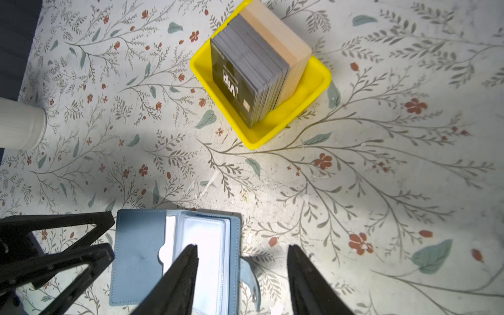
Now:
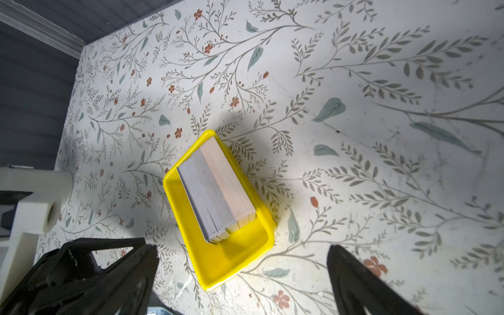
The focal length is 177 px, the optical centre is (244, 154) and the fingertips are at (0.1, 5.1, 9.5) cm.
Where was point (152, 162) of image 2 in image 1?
[161, 72]
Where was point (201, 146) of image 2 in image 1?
[241, 12]
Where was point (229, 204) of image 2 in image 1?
[279, 53]
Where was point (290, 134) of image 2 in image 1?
[327, 13]
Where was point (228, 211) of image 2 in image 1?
[279, 60]
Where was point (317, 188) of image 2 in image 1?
[357, 53]
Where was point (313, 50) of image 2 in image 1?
out of view
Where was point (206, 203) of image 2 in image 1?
[251, 61]
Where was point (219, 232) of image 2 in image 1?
[269, 83]
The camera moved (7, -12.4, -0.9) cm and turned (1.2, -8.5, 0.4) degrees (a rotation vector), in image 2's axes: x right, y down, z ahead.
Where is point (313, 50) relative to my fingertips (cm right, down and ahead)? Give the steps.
Same point in image 1: out of view, so can't triangulate
Depth ≈ 19.5 cm
Right of the camera ≈ 7.7 cm
Down from the camera ≈ -10.7 cm
Offset = (right, down, depth) - fingertips = (7.7, -10.7, 19.5) - (0.1, 5.1, 9.5) = (7.6, -15.8, 10.0) cm
Between the fingers? no
